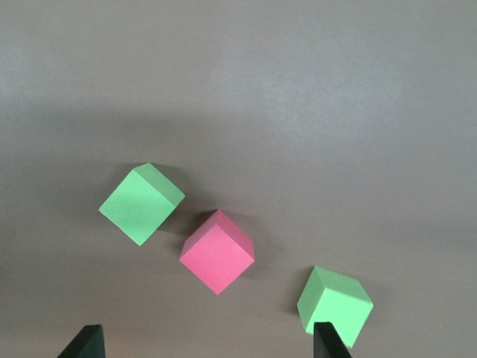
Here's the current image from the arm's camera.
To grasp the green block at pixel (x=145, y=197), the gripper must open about 0.08 metres.
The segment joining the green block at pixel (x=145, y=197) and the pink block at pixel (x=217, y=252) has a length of 0.10 metres.
